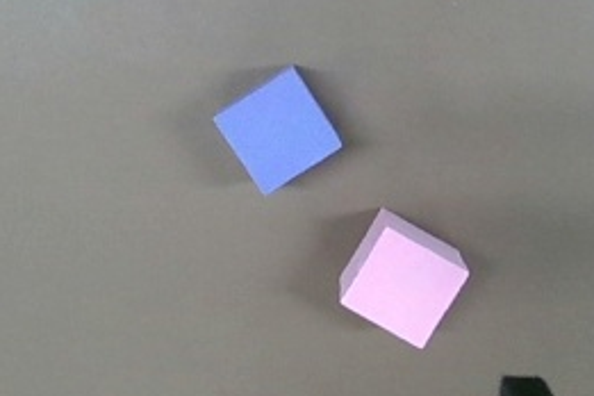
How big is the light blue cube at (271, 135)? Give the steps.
Real size: about 6.0 cm
Edge pixels: (239, 156), (318, 105)
Size in the image = sqrt((318 - 239)^2 + (156 - 105)^2) = 94 px
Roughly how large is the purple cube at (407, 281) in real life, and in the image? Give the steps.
Real size: about 6.9 cm
Edge pixels: (357, 252), (450, 306)
Size in the image = sqrt((450 - 357)^2 + (306 - 252)^2) = 108 px
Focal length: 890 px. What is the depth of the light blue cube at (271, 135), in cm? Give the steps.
Depth = focal length * real size / size in the image = 890 * 6.0 / 94 = 56.8 cm
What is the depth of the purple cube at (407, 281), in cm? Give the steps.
Depth = focal length * real size / size in the image = 890 * 6.9 / 108 = 56.9 cm
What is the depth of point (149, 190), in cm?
62.9
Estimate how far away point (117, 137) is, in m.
0.63
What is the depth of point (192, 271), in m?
0.63
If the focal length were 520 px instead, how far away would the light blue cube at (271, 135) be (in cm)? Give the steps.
Depth = focal length * real size / size in the image = 520 * 6.0 / 94 = 33.2 cm
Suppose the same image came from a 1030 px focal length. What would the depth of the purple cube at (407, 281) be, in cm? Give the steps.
Depth = focal length * real size / size in the image = 1030 * 6.9 / 108 = 65.8 cm
